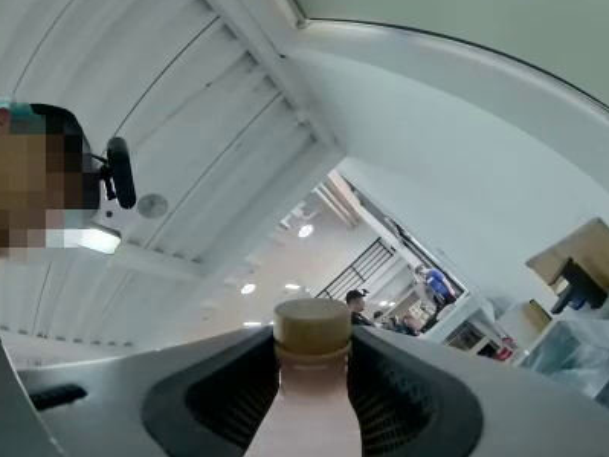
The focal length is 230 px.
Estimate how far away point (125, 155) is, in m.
0.30
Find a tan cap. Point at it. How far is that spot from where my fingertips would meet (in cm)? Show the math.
Where the fingertips would meet: at (306, 326), depth ≈ 10.7 cm
Tan cap: at (312, 323), depth ≈ 8.3 cm
Forward = object depth − fingertip depth = 8.3 − 10.7 = -2.4 cm
Right of the fingertips ≈ 0.4 cm
Down from the fingertips ≈ -1.3 cm
Total distance = √(forward² + right² + down²) = √((-2.4)² + 0.4² + (-1.3)²) = 2.8 cm
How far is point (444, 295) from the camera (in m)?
4.24
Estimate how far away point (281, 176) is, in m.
2.33
